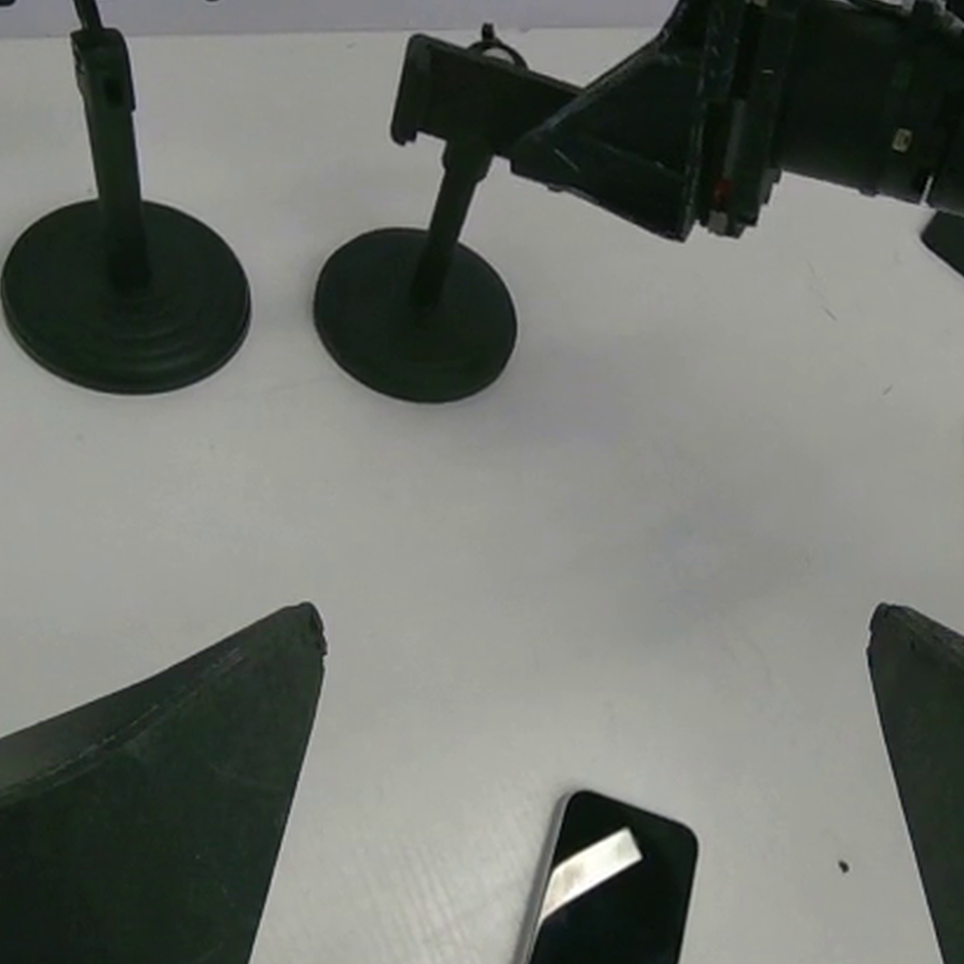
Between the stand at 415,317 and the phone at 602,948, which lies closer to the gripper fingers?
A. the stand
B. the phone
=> B
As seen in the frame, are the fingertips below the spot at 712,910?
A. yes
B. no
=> B
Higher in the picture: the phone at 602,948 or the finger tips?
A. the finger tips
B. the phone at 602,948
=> A
